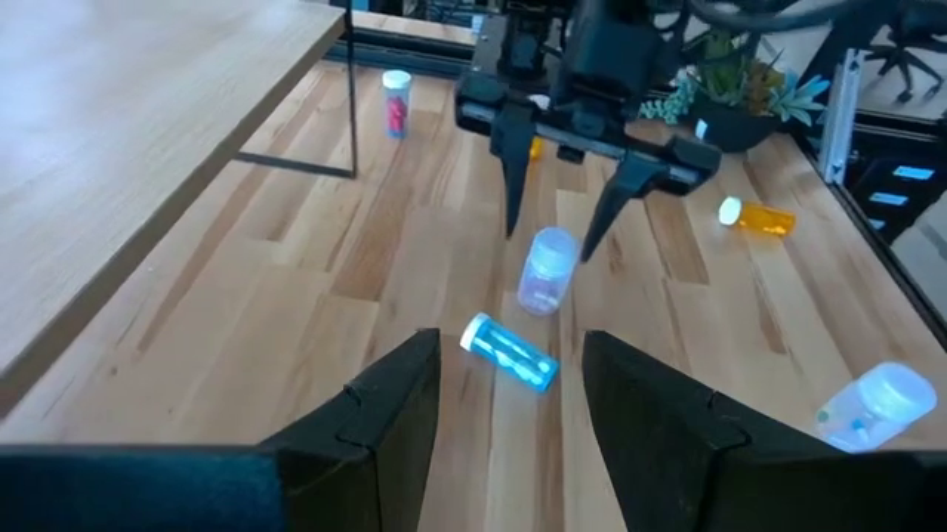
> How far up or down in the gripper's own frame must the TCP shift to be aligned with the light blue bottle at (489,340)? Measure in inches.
down 3.8
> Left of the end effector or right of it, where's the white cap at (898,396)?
right
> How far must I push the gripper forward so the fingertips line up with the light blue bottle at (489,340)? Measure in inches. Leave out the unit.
7.3
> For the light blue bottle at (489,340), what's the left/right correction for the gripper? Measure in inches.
left 0.1
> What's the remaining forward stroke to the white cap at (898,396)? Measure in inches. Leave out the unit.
5.4
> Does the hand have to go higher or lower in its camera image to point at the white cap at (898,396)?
down
